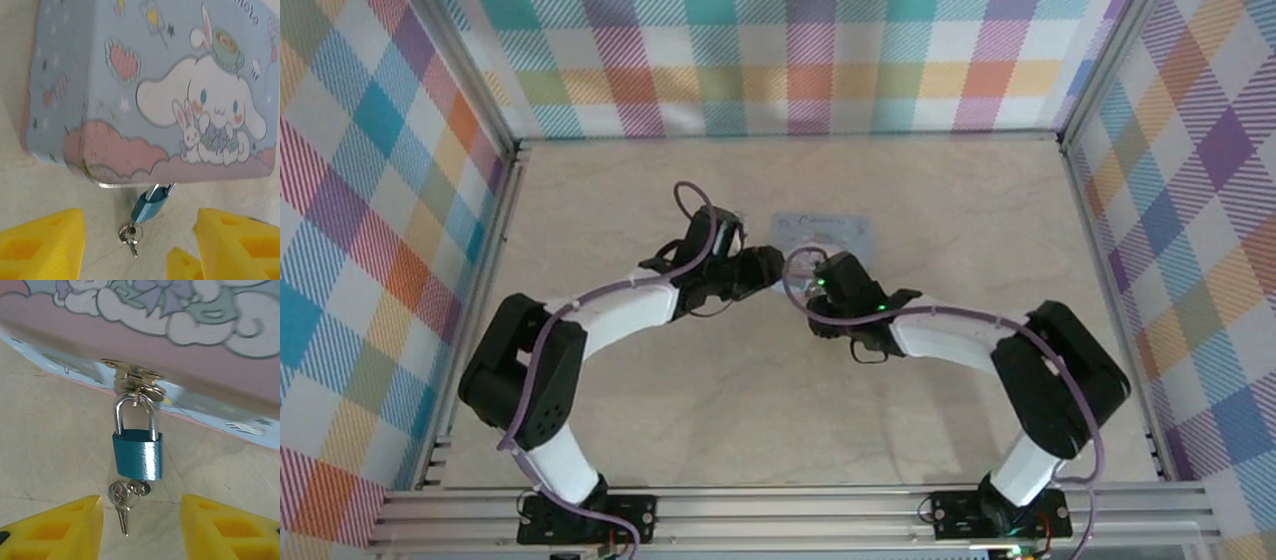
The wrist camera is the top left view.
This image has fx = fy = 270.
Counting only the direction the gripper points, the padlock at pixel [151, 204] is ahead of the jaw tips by 7 cm.
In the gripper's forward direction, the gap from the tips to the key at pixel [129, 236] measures 8 cm.
